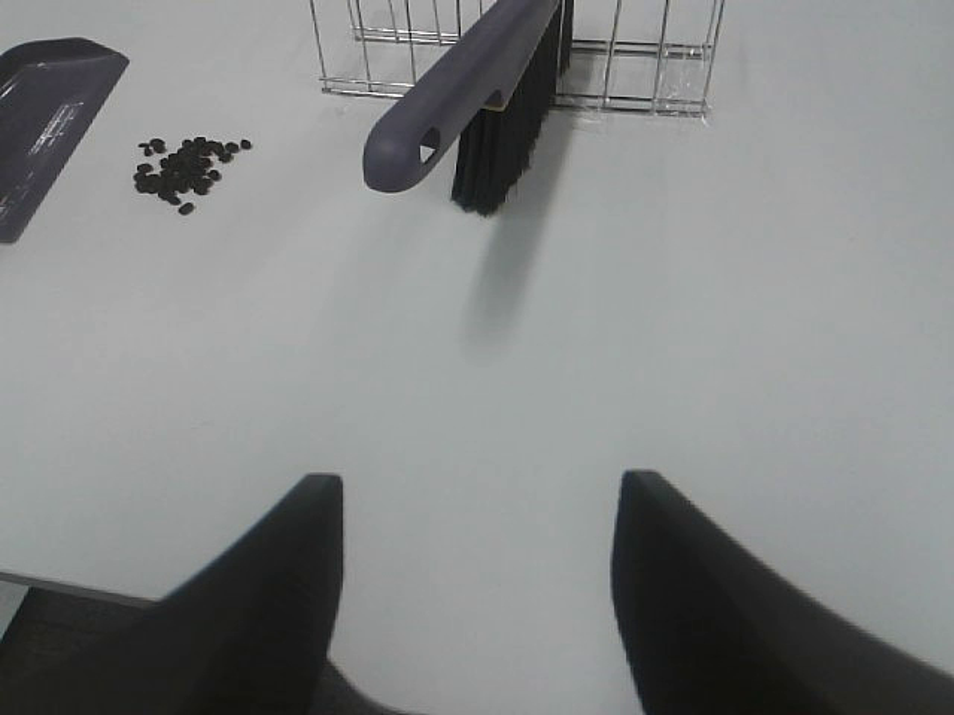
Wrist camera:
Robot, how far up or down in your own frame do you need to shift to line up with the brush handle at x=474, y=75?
5.9 centimetres up in the tool frame.
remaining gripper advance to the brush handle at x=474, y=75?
Estimated 28.6 centimetres.
